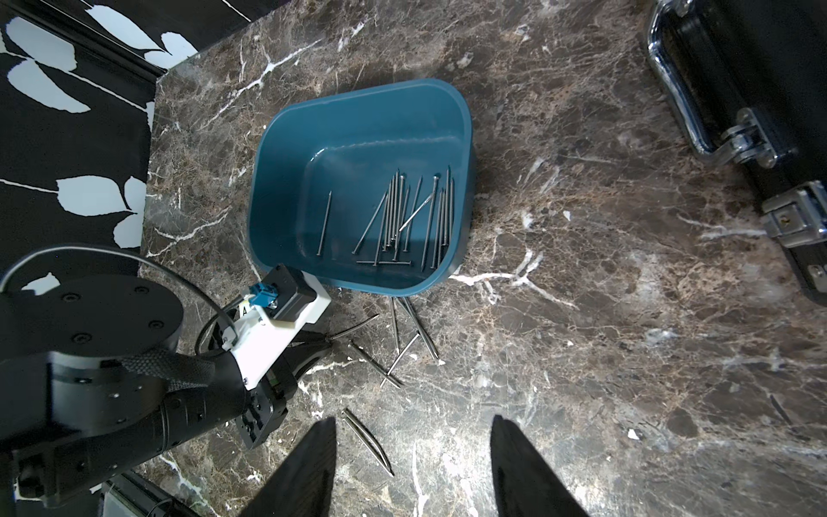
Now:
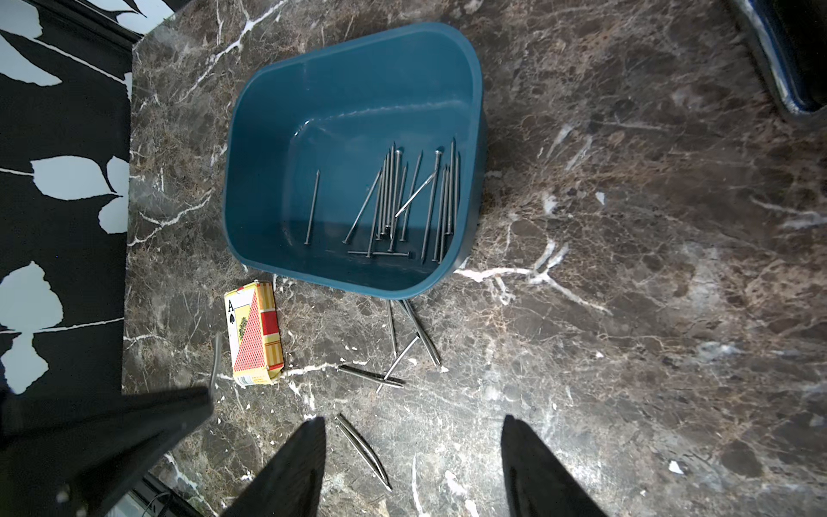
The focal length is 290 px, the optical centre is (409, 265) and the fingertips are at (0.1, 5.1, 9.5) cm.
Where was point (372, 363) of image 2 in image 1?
[376, 360]
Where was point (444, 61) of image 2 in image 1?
[440, 107]
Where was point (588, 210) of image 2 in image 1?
[558, 225]
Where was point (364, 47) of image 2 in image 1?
[375, 94]
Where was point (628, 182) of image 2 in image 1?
[587, 203]
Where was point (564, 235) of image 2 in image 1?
[539, 245]
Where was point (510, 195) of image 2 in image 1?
[495, 213]
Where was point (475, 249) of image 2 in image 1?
[467, 258]
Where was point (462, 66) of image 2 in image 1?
[455, 111]
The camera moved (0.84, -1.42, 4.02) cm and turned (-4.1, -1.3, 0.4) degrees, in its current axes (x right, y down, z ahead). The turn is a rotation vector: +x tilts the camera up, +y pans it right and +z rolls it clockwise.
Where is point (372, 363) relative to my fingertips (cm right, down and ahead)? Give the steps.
Match in image 1: (376, 360)
Lens distortion: small
With the camera's turn undone = (376, 360) rotated by (4.1, 1.3, -0.4) degrees = (384, 338)
Parallax in y = 338 - 363 = -25 px
Pixels from centre = 338 - 265 = 73 px
Depth = (focal length × move down - pixels from centre × move ahead) / parallax = (290 × (-1.42) - 73 × 4.02) / (-25) = (-411.8 - 293.46) / (-25) = -705.26 / (-25) = 28.2 cm
Right of the camera ≈ -3.6 cm
Down from the camera ≈ 8.9 cm
From the fingertips = (right, down, depth) - fingertips = (-3.6, 8.9, 28.2) - (0.1, 5.1, 9.5) = (-3.7, 3.8, 18.7) cm
Is that point where the fingertips would close? no
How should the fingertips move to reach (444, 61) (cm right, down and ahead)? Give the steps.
Match in image 1: (440, 107)
Lens distortion: small
With the camera's turn undone = (440, 107) rotated by (4.1, 1.3, -0.4) degrees = (447, 78)
Parallax in y = 78 - 61 = 17 px
Pixels from centre = 78 - 265 = -187 px
Depth = (focal length × move down - pixels from centre × move ahead) / parallax = (290 × (-1.42) - (-187) × 4.02) / 17 = (-411.8 - (-751.74)) / 17 = 339.94 / 17 = 20.0 cm
Right of the camera ≈ 2.4 cm
Down from the camera ≈ -13.1 cm
From the fingertips = (right, down, depth) - fingertips = (2.4, -13.1, 20.0) - (0.1, 5.1, 9.5) = (2.3, -18.2, 10.5) cm
Is that point where the fingertips would close? no
